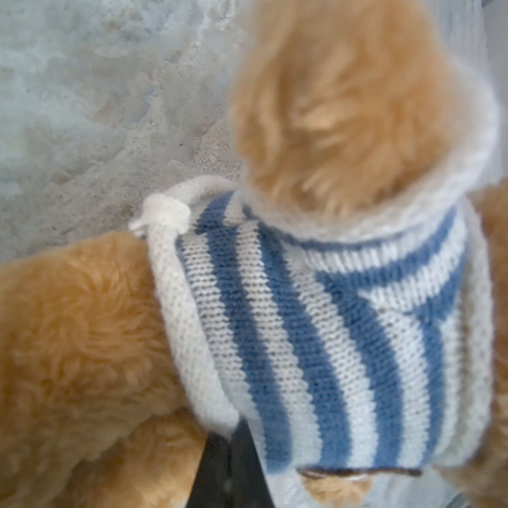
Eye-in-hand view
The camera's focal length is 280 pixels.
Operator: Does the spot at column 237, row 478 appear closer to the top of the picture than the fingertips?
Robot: No.
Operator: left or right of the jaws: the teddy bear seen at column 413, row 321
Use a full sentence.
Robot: In this image, the teddy bear seen at column 413, row 321 sits on the gripper's right.
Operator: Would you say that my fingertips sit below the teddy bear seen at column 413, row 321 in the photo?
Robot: Yes.
